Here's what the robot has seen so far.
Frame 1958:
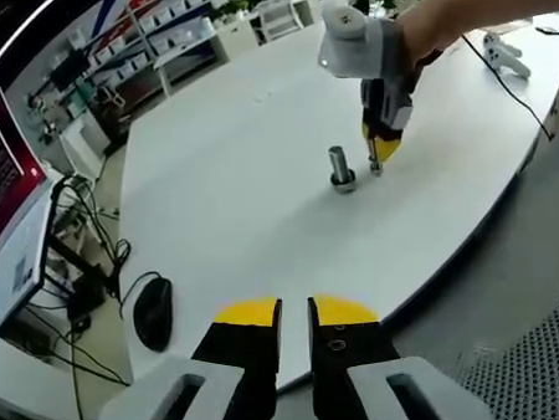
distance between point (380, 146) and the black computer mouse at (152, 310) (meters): 0.376
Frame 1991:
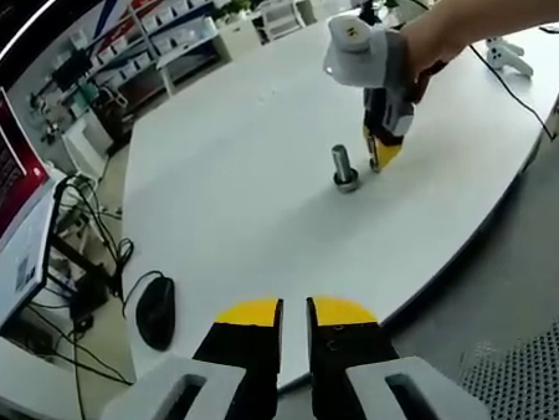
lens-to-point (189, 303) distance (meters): 0.341
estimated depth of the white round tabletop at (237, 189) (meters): 0.455
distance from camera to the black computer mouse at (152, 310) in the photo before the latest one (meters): 0.318
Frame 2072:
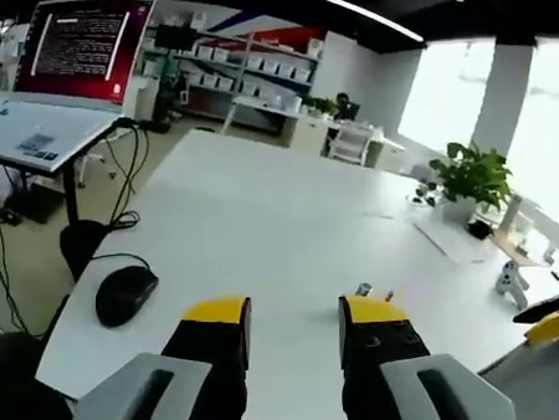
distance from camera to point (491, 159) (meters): 0.848
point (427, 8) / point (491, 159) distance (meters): 3.625
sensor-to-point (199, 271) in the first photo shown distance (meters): 0.368
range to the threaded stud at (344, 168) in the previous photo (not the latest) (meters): 0.337
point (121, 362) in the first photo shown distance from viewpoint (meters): 1.220
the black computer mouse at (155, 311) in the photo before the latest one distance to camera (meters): 0.319
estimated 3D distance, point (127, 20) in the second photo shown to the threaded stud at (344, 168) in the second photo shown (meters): 5.641
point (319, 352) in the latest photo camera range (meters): 0.320
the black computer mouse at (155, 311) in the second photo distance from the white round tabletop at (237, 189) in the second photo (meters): 0.245
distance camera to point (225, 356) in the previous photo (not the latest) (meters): 0.071
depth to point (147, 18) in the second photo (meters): 3.518
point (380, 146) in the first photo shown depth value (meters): 0.307
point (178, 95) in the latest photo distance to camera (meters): 4.059
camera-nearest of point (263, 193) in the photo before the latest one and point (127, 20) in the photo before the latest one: point (263, 193) in the photo before the latest one
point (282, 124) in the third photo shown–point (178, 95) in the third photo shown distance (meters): 2.109
